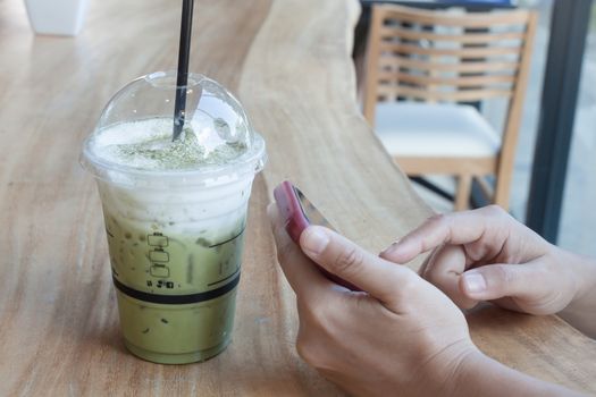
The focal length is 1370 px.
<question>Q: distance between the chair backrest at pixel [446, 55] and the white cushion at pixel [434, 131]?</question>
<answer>20 cm.</answer>
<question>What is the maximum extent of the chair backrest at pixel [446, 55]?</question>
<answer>43 cm.</answer>
